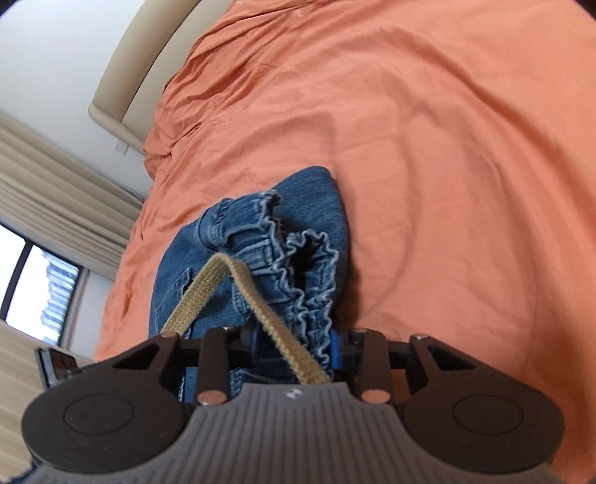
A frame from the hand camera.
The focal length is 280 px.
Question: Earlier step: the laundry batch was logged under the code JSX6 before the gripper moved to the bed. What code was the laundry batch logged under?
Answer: The laundry batch was logged under the code JSX6.

Question: how far apart the surface at (460, 80) and the ruffled waistband located at (298, 261)
Roughly is fine. Don't use digits.
Answer: seventeen centimetres

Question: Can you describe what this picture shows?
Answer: A dark gripper is positioned at a bunched blue denim item with a tan strap, lying on an orange bed sheet, with a beige headboard, curtains and a window in the background.

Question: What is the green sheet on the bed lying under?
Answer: The sheet is orange, not green, and it lies under a blue denim item.

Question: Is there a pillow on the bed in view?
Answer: No, none is visible.

Question: Depth to the ruffled waistband located at (298, 261), please. Roughly is fine. Don't use digits.
Answer: fourteen centimetres

